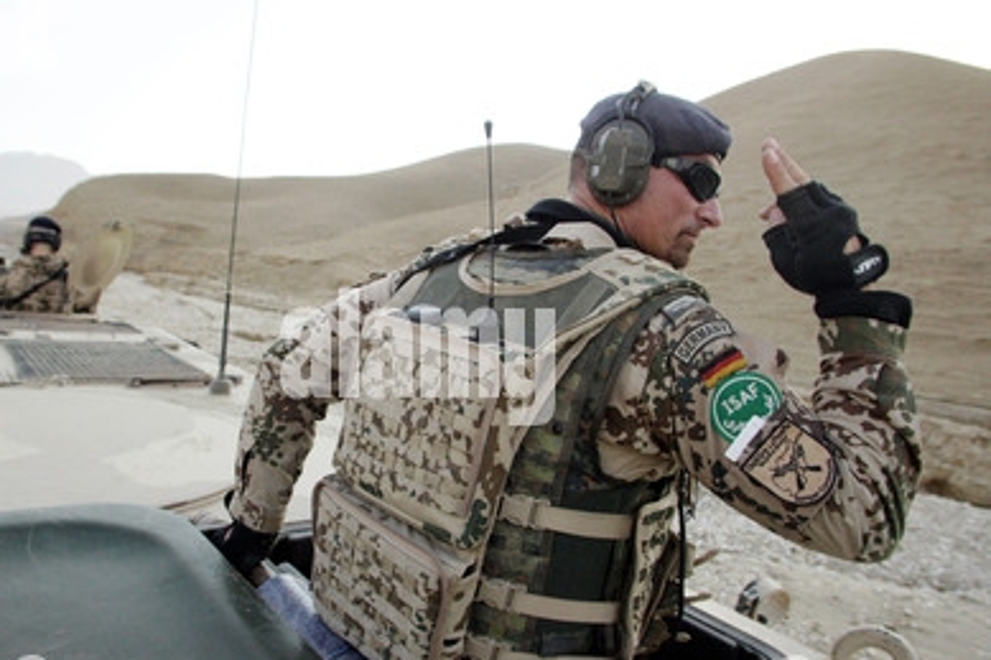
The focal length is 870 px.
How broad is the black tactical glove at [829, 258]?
Edge to edge, the black tactical glove at [829, 258] spans 11 centimetres.
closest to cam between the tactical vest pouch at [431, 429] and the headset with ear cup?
Between the tactical vest pouch at [431, 429] and the headset with ear cup, the one more in the foreground is the tactical vest pouch.
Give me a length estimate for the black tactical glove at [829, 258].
At full length, the black tactical glove at [829, 258] measures close to 23 centimetres.
